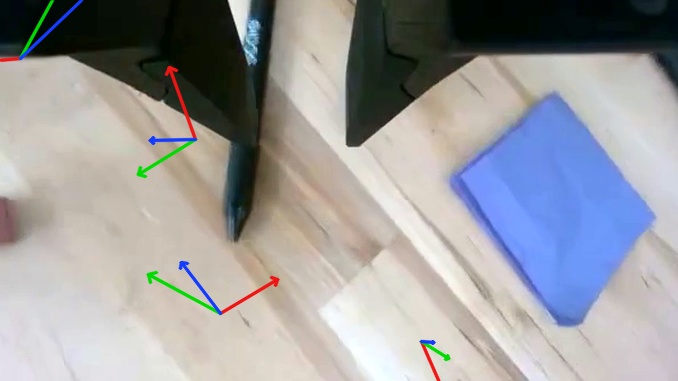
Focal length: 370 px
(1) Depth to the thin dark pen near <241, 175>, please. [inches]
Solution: 5.0 in.
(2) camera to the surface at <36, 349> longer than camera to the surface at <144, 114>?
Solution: No.
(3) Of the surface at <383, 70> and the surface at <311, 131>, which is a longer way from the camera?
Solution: The surface at <311, 131>.
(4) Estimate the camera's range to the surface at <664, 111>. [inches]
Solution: 7.6 in.
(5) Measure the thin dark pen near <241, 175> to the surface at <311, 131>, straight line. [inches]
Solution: 1.3 in.
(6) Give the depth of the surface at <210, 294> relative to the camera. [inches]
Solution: 4.7 in.
